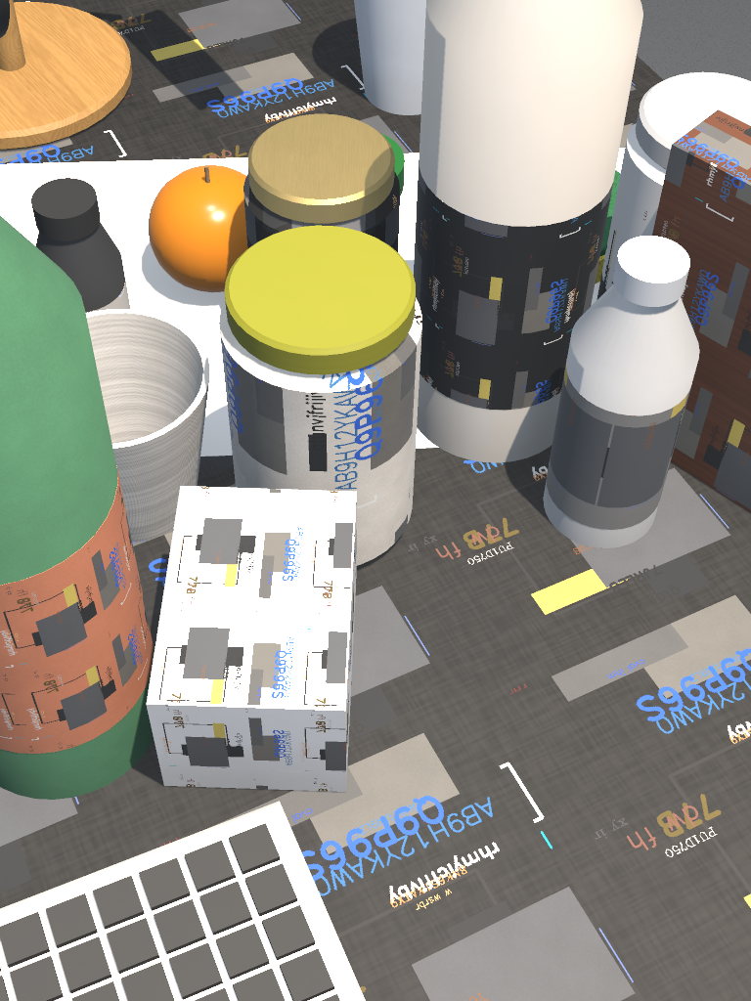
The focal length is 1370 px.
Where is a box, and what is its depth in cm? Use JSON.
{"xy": [256, 640], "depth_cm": 55.5}
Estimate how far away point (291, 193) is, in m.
0.66
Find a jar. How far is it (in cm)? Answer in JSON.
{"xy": [326, 372], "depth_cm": 55.7}
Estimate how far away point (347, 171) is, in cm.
67.4
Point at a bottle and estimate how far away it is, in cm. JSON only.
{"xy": [623, 399], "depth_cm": 59.4}
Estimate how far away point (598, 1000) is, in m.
0.53
